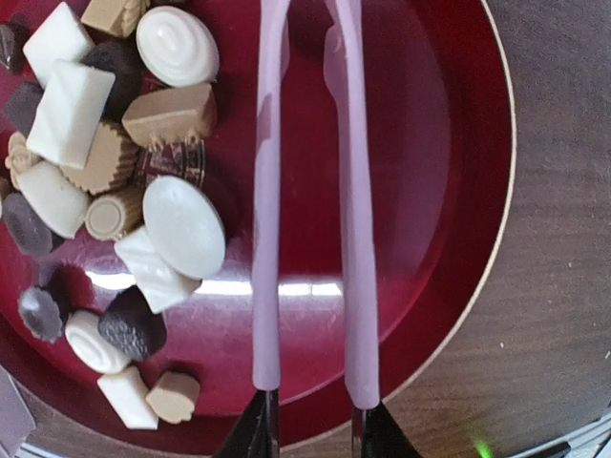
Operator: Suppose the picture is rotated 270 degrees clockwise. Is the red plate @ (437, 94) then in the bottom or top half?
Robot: Top
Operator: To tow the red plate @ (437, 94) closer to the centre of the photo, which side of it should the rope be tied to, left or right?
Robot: Left
